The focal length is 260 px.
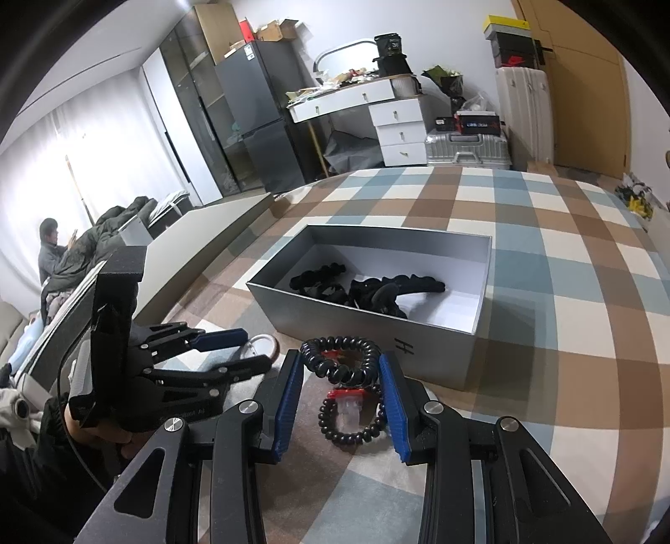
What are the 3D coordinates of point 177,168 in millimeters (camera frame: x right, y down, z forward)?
(-2116, -1574, 2543)

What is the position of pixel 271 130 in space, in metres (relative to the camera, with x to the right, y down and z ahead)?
(-0.572, -1.289, 1.731)

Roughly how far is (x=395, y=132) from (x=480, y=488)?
1.78m

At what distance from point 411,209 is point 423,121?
4.529 feet

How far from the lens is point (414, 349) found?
0.490 ft

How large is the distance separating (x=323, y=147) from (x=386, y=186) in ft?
5.95

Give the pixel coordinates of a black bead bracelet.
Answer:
(350, 419)

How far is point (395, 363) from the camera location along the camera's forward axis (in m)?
0.11

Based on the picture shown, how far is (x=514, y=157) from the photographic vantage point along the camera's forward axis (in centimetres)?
111.3

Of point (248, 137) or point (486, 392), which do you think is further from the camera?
point (248, 137)

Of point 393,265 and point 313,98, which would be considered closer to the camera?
point 393,265

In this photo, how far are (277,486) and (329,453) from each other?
0.148 feet

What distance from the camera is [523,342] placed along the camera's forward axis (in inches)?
6.46

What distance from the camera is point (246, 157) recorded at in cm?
215.7

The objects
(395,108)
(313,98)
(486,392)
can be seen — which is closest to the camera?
(486,392)

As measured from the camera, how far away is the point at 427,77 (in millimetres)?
1254

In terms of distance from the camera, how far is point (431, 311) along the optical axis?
21.4 centimetres

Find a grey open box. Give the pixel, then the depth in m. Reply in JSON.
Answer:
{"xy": [369, 318], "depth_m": 0.152}

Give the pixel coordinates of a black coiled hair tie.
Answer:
(339, 360)

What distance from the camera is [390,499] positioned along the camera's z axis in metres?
0.12
